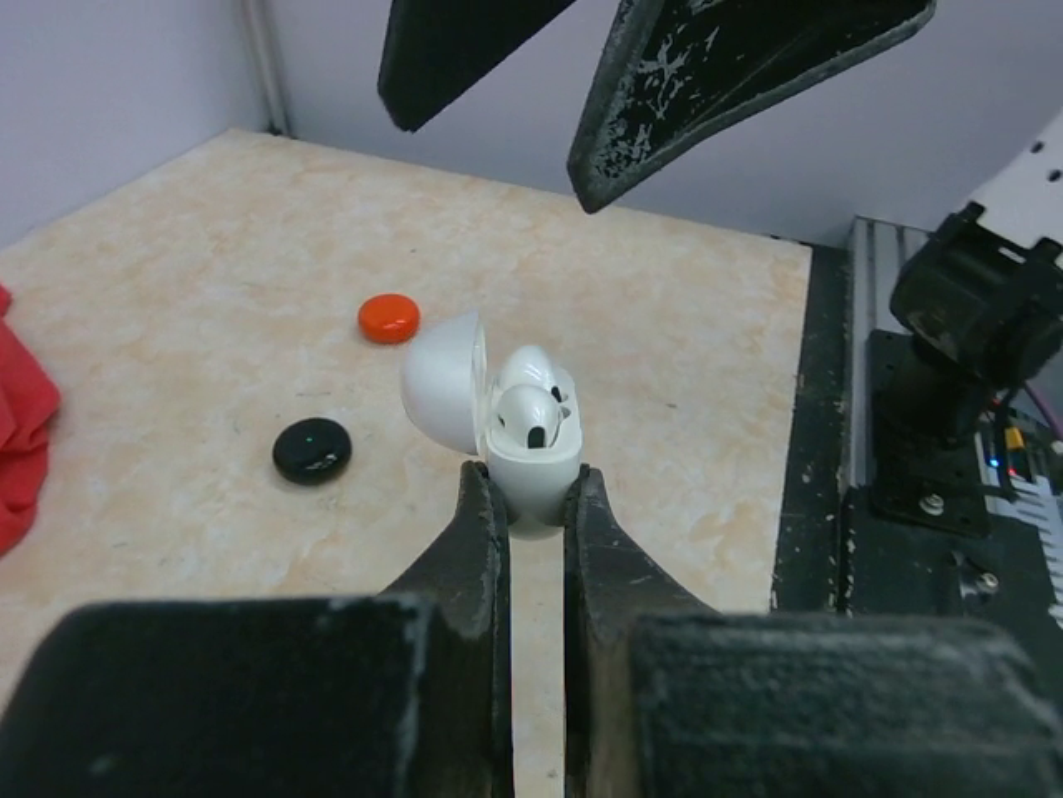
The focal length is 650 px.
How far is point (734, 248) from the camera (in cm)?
64.1
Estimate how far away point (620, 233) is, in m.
0.65
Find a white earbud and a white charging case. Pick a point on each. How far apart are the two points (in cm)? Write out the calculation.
White earbud: pixel (529, 414), depth ≈ 13.4 cm
White charging case: pixel (449, 394), depth ≈ 13.0 cm
Gap across the image ≈ 1.6 cm
Depth gap = 13.4 - 13.0 = 0.4 cm
Straight-line distance = √(gap across the image² + depth gap²) = √(1.6² + 0.4²) = 1.6 cm
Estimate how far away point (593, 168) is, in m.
0.11
